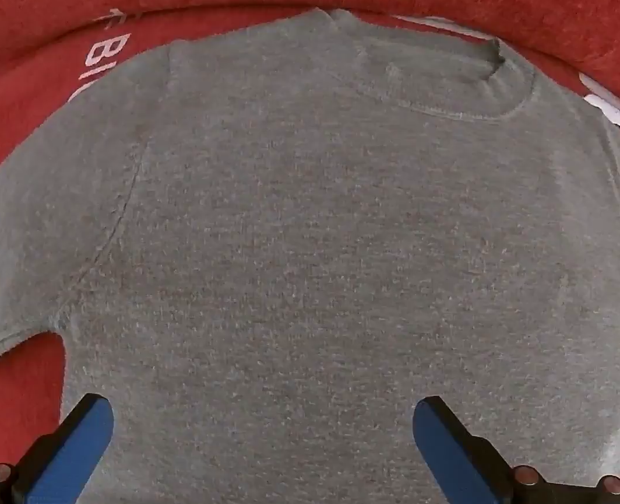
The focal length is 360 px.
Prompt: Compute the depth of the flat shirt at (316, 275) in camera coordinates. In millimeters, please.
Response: 149 millimeters, roughly.

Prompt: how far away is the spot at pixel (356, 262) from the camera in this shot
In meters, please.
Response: About 0.150 meters from the camera.

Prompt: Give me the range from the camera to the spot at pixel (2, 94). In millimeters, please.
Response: 183 millimeters or so.

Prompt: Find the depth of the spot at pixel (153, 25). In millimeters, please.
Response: Roughly 193 millimeters.

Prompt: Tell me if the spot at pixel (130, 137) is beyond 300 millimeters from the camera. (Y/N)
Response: N.

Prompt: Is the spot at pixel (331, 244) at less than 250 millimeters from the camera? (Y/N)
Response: Y.

